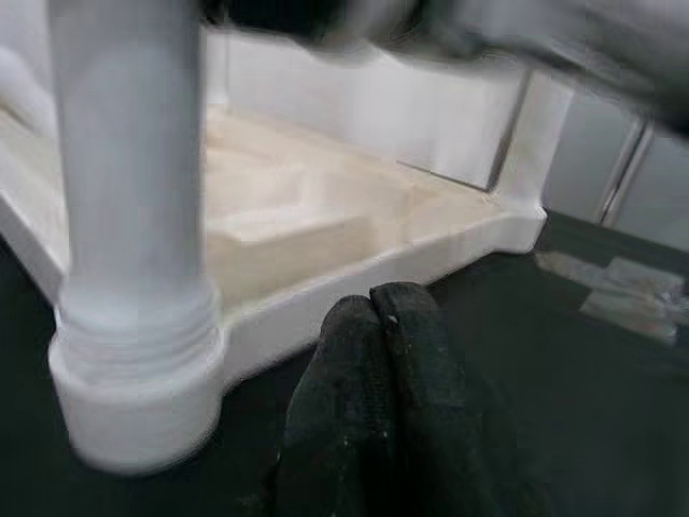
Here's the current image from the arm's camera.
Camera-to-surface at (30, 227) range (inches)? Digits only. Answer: 8.2
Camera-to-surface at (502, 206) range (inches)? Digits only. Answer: 15.2
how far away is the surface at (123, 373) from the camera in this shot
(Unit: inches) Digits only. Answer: 5.7
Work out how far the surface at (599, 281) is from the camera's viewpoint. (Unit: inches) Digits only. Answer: 13.5
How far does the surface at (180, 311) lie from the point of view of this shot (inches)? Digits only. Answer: 5.9
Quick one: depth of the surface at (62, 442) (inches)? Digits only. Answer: 6.2
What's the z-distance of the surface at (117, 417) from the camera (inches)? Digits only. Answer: 5.7
